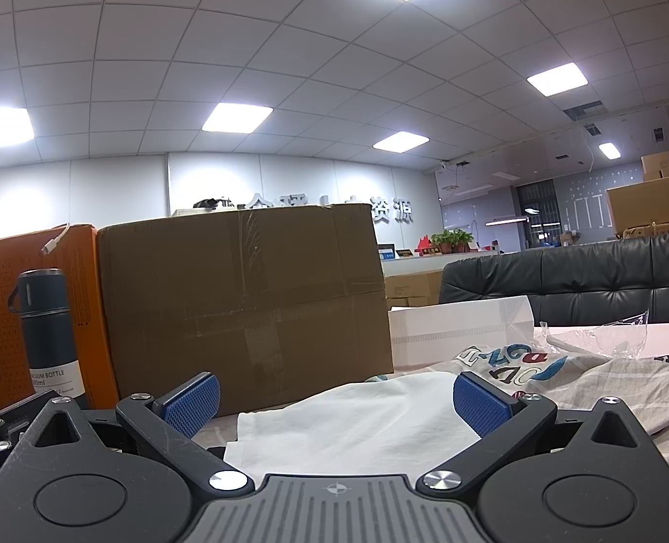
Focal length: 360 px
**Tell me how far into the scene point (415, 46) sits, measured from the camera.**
2.48 m

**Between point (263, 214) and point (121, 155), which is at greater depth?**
point (121, 155)

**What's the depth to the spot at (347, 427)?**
0.31 m

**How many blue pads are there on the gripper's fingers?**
There are two blue pads on the gripper's fingers.

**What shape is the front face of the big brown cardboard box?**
Roughly rectangular

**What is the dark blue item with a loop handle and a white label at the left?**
A vacuum bottle

